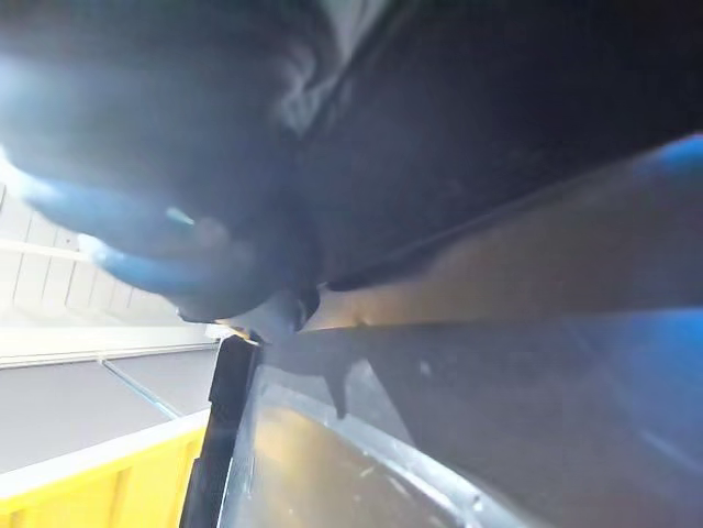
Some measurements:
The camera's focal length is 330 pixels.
> Are the camera and the spot at column 392, row 213 separated by more than 13 centimetres? Write 1 for yes and 0 for no.
0
> How far does the camera sit from the spot at column 240, row 243?
Roughly 7.8 centimetres.
> Roughly how far is the spot at column 405, row 175 from the spot at column 240, row 243 in the actual scene?
I'd say 4.2 centimetres.
> depth of the spot at column 353, row 142
The depth is 7.1 centimetres.
> camera to the spot at column 187, row 262 distance pls
7.8 centimetres, roughly.
> From the camera's point of view, which is nearer: the spot at column 397, row 101 or the spot at column 271, row 287?
Going with the spot at column 397, row 101.
> How far away from the viewer does the spot at column 405, row 175 sit?
Maybe 7.4 centimetres.
> Length of the straight line joining the spot at column 353, row 142 and the spot at column 271, row 287?
4.5 centimetres
